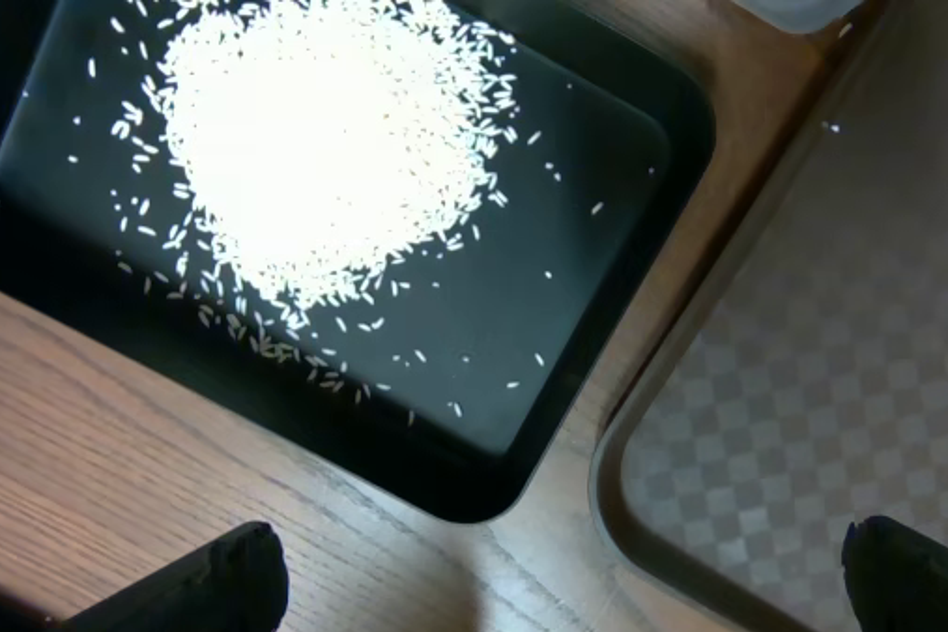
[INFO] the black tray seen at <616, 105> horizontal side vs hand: right
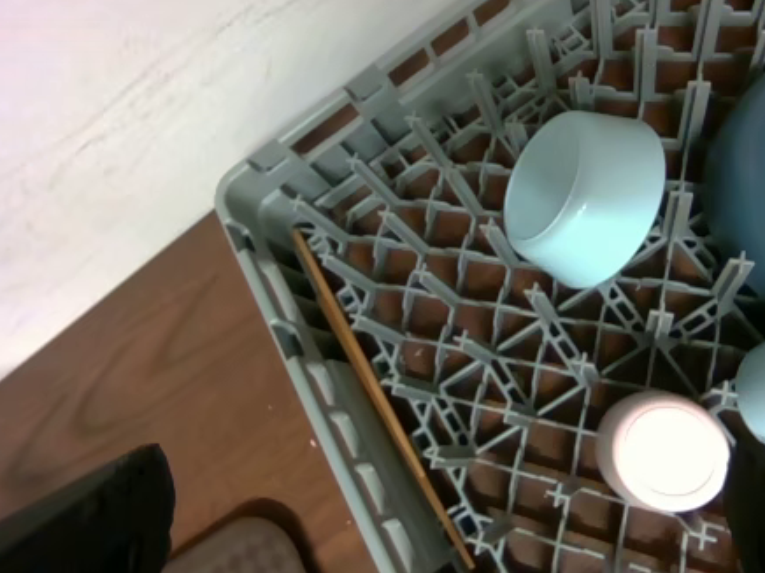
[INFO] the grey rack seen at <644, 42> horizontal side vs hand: right
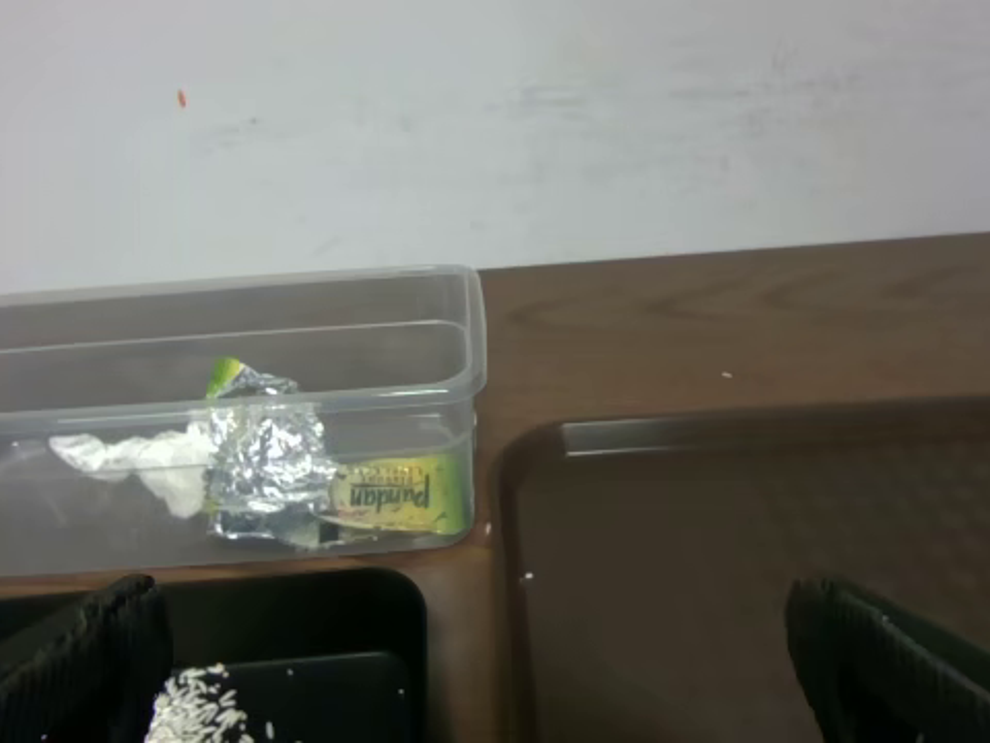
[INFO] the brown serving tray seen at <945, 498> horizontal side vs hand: right
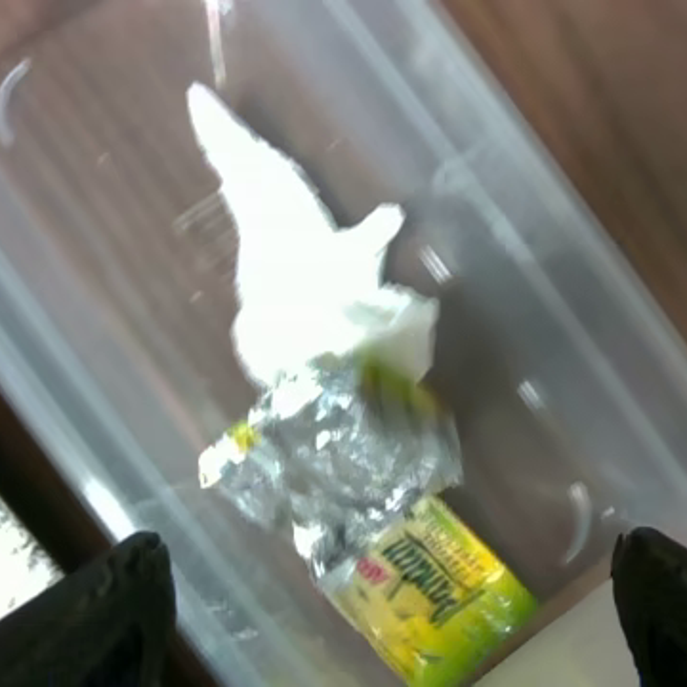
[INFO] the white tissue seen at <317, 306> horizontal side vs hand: left
